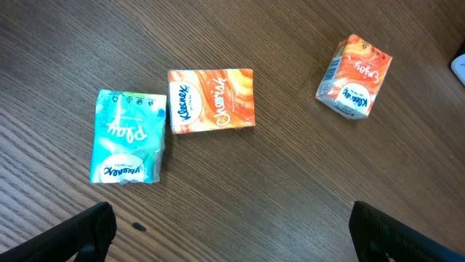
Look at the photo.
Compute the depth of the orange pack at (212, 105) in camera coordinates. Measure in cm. 19.7
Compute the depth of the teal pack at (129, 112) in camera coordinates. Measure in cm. 17.3
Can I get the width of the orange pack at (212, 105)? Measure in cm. 4.9
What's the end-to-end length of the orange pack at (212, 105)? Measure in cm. 7.0
